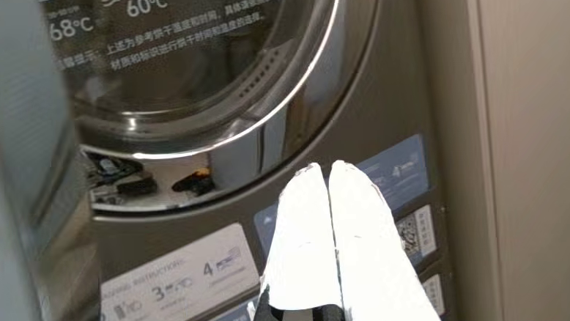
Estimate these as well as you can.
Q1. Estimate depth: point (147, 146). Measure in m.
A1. 0.506 m

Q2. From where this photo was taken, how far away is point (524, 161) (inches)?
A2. 29.8 in

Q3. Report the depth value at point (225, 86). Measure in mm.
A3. 534 mm

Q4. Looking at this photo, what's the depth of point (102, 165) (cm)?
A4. 49.0 cm

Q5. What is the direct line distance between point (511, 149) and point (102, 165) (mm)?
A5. 596 mm

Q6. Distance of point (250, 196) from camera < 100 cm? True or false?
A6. true

